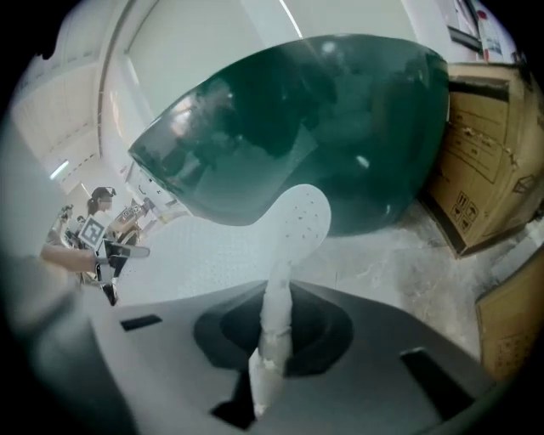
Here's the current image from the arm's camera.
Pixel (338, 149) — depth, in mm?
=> 228 millimetres
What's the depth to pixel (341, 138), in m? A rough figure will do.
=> 0.21 metres
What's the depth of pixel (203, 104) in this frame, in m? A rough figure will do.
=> 0.19 metres
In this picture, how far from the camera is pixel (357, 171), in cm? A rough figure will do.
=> 26 centimetres
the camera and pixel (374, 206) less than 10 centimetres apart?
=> no
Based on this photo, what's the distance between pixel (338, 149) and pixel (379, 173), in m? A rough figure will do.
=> 0.12 metres
